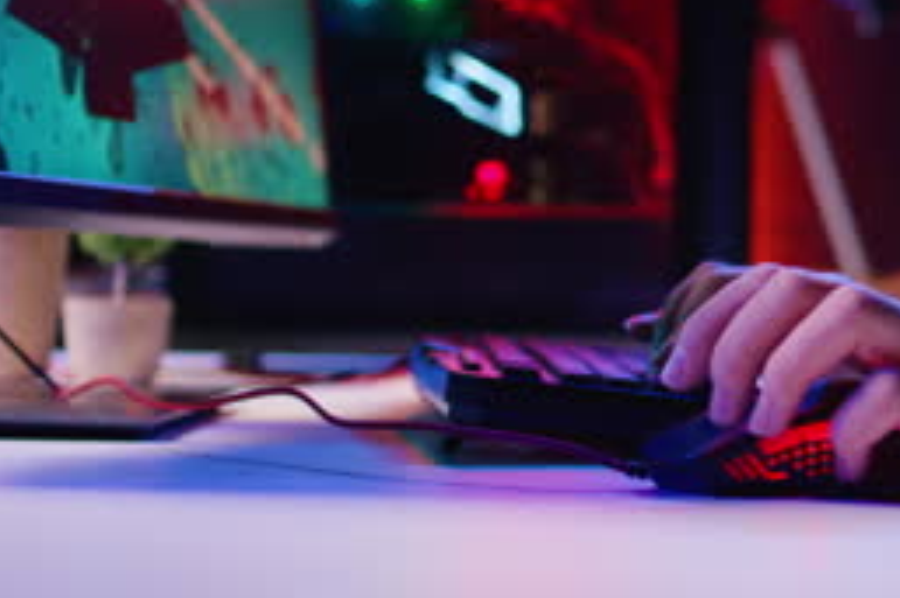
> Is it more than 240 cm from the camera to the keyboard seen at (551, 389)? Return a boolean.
False
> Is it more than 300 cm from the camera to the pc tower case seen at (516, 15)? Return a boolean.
False
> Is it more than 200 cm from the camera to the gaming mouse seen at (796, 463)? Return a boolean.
False
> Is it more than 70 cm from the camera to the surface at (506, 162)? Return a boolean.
True
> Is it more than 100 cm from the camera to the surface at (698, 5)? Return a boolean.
True
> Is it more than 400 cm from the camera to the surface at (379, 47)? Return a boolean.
False
